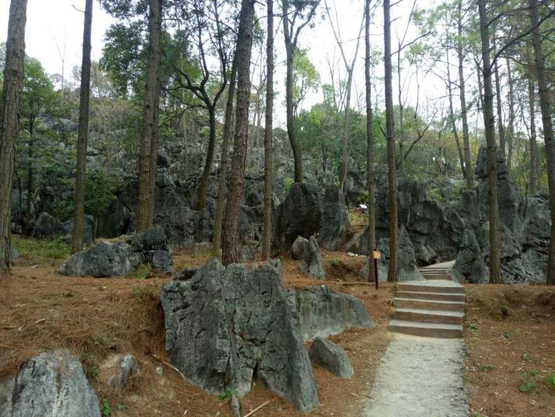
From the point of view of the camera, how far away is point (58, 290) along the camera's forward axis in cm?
517

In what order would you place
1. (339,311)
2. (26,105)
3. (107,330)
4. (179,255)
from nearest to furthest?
1. (107,330)
2. (339,311)
3. (179,255)
4. (26,105)

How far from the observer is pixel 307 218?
1662cm

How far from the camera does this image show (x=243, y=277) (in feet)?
17.6

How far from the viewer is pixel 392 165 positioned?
444 inches

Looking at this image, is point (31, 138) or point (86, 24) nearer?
point (86, 24)

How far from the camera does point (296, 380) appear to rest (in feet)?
15.8

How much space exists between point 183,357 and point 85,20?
10856 mm

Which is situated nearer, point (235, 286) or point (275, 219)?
point (235, 286)

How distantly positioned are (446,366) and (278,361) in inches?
124

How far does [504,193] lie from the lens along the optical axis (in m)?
17.0

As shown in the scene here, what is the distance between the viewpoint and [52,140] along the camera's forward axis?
20.4 meters

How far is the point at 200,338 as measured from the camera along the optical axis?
4.82 m

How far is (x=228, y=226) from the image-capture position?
7.13 m

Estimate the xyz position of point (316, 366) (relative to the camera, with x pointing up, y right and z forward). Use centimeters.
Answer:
(-258, 64, 588)

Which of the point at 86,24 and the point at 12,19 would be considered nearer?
the point at 12,19

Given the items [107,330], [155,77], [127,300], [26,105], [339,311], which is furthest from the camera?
[26,105]

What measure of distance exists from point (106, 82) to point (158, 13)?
33.5 metres

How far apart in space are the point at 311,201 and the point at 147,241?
30.5 feet

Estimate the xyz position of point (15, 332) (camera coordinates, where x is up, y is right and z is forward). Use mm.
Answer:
(-1265, -2670, 3668)

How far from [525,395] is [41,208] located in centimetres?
2598

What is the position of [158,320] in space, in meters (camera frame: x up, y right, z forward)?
(-1.59, -1.69, 5.10)

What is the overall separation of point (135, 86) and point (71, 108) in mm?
5913
